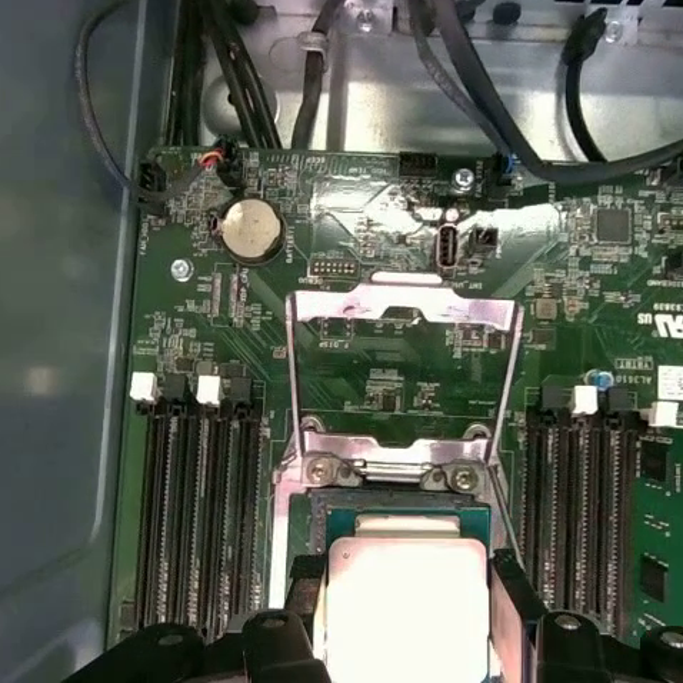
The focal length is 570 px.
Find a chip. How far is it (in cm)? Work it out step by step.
Position in the image: (655, 575)
Endpoints: (654, 560), (654, 599)
Size in the image = 599 - 560 = 39 px
True size ~ 1.1 cm
Distance from the camera = focal length * true size / size in the image = 570 * 1.1 / 39 = 16.1 cm
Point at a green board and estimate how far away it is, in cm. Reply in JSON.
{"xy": [642, 286], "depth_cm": 19.1}
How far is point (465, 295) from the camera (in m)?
0.191
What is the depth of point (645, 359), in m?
0.189
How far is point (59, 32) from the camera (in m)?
0.147
